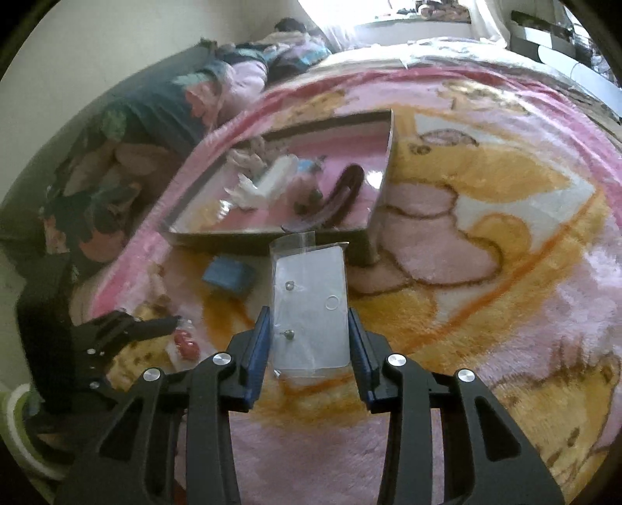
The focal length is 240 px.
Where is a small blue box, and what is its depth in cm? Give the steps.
Pixel: (228, 274)
Endpoints: (223, 290), (236, 260)
Apparent size = sqrt((236 - 223)**2 + (290 - 260)**2) = 33 px
Real size ~ 2.8 cm
Distance from the camera = focal length * real size / apparent size = 240 * 2.8 / 33 = 20.4 cm
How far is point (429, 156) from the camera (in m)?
0.24
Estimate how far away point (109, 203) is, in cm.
40.8
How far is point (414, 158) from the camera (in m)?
0.24
